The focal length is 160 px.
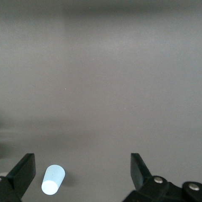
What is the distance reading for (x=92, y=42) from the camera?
0.542 m

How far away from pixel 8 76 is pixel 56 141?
29.4 cm

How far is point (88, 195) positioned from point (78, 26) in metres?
0.642

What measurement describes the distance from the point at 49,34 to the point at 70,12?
0.099 meters

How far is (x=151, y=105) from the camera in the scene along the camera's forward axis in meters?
0.592

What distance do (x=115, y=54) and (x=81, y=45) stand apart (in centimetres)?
12.0

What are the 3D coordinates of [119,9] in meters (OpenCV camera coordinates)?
(0.060, -0.293, 0.526)

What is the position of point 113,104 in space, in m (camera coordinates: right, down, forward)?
(0.045, 0.011, 0.586)

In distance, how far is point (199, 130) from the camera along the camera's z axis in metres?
0.619

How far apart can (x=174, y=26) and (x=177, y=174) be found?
54.4 cm

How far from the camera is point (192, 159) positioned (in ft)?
2.101

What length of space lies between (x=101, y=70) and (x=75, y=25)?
0.554 ft

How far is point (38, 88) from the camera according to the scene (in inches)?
22.16

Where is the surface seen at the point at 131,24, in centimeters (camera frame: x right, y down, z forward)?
(9.7, -24.9, 53.7)

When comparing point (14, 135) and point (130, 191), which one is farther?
point (130, 191)

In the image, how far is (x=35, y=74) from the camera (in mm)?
553

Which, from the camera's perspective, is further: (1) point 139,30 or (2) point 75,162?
(2) point 75,162

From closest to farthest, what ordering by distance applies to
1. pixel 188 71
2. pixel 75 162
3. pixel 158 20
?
pixel 158 20
pixel 188 71
pixel 75 162

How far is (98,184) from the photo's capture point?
646 mm

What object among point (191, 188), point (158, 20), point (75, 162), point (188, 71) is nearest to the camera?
point (191, 188)

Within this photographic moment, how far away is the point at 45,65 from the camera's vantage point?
0.549m

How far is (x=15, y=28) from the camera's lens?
0.521m

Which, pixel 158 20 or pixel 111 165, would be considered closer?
pixel 158 20
